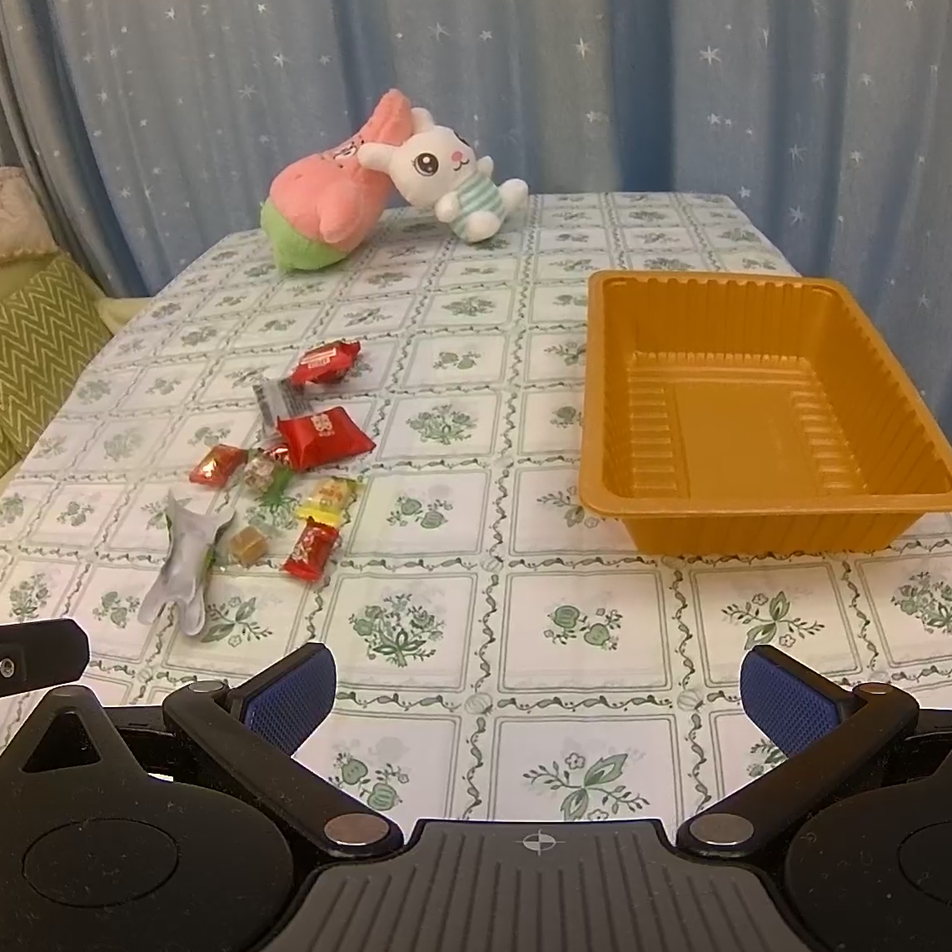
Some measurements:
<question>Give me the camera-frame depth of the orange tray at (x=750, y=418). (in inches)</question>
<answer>about 17.2 in</answer>
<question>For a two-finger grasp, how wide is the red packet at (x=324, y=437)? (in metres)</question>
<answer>about 0.036 m</answer>
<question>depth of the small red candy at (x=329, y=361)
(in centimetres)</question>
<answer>about 47.8 cm</answer>
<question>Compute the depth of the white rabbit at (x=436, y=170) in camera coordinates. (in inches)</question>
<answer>about 24.9 in</answer>
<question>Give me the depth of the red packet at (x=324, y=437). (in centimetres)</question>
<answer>about 41.5 cm</answer>
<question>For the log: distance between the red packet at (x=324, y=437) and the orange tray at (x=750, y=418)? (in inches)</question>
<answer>about 12.0 in</answer>
